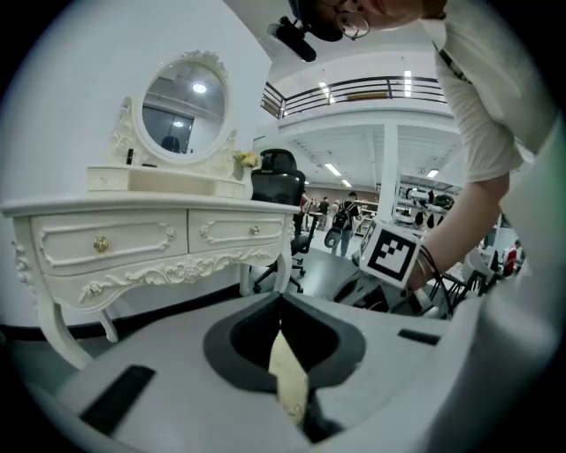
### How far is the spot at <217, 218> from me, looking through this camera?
0.35 m

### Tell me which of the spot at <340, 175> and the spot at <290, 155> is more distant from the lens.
the spot at <340, 175>

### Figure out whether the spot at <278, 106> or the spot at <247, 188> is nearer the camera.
the spot at <247, 188>

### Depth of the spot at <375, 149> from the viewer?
2.82 m

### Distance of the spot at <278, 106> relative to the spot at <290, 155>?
3.41 m

